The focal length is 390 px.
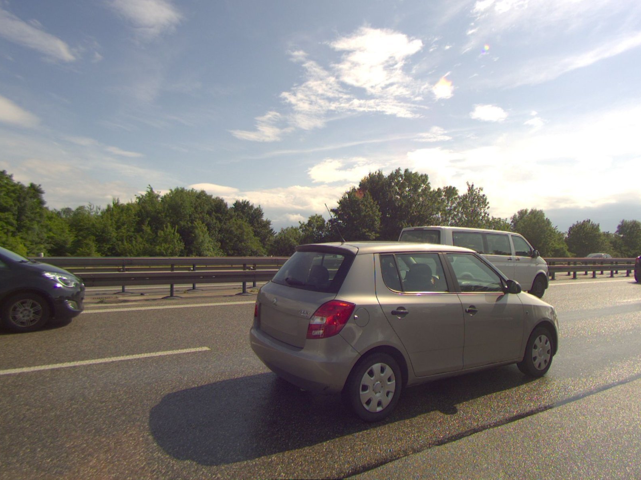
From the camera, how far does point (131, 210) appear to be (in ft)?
182

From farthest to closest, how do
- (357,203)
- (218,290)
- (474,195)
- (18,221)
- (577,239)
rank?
(577,239)
(474,195)
(18,221)
(357,203)
(218,290)

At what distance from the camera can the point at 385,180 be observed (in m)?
50.7

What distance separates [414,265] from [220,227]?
195ft

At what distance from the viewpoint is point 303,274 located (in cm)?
314

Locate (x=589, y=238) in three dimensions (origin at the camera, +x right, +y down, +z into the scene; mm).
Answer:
(47060, -256, 69998)

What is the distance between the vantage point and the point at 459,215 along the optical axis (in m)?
53.8

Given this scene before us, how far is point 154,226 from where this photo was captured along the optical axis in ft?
174

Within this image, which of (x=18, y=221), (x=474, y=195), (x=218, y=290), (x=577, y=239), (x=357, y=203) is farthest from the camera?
(x=577, y=239)

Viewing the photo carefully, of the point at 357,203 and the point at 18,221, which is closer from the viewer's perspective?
the point at 357,203

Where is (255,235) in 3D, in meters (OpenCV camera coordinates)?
(-10.53, -0.66, 63.85)

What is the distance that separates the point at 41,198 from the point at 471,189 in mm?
58236

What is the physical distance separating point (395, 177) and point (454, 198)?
10.1m

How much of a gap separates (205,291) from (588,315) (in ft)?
30.7

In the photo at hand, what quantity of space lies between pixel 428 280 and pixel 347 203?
1615 inches

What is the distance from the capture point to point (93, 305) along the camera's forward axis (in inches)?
327

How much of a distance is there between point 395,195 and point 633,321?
41.3 meters

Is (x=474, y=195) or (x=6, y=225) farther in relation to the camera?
(x=474, y=195)

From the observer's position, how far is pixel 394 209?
163 feet

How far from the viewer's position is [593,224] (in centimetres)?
7150

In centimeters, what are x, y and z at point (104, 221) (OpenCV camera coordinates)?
(-2732, -229, 4934)

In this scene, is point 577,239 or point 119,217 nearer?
point 119,217

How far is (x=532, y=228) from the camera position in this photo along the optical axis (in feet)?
213
